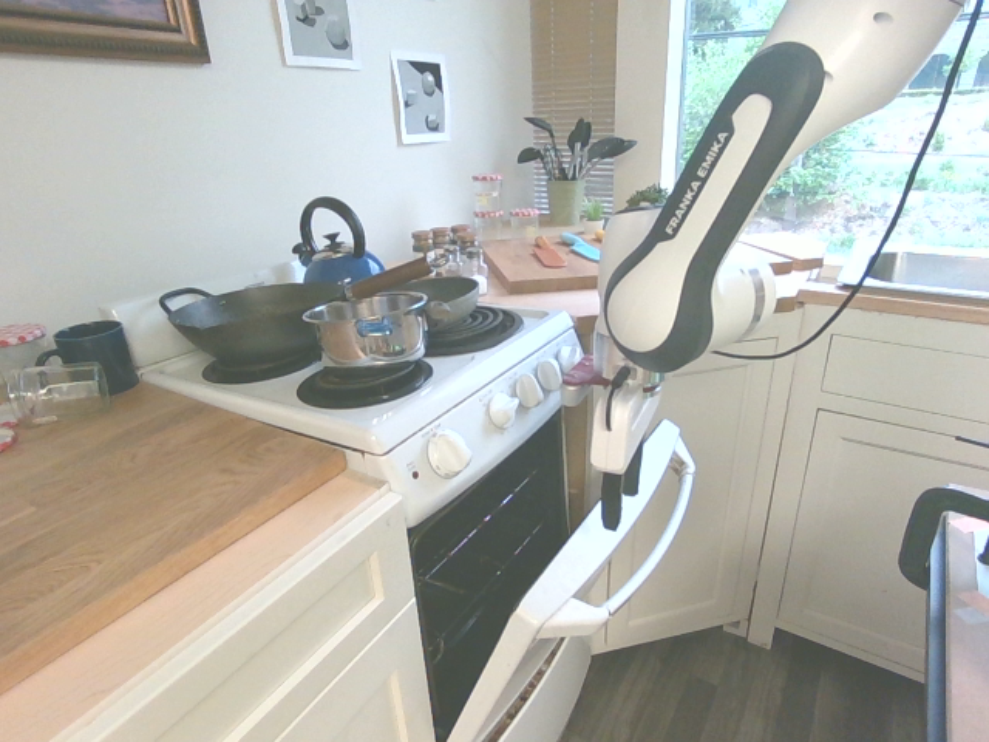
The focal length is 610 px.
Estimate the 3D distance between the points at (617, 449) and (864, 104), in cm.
34.6
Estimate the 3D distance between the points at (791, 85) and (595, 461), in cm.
36.4
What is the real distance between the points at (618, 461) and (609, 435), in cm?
2.8
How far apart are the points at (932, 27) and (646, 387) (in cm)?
37.1
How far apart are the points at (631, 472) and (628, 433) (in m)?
0.16
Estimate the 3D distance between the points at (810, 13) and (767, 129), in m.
0.08
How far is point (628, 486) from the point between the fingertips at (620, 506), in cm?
4.1
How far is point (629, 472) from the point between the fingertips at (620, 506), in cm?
4.8
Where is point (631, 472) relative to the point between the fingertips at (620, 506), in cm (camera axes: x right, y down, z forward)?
1.9, -3.7, 2.5
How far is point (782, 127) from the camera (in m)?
0.42
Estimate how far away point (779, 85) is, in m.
0.42
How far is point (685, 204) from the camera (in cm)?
46.7
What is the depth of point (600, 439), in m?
0.61
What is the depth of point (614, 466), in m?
0.61
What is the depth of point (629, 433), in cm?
62.5
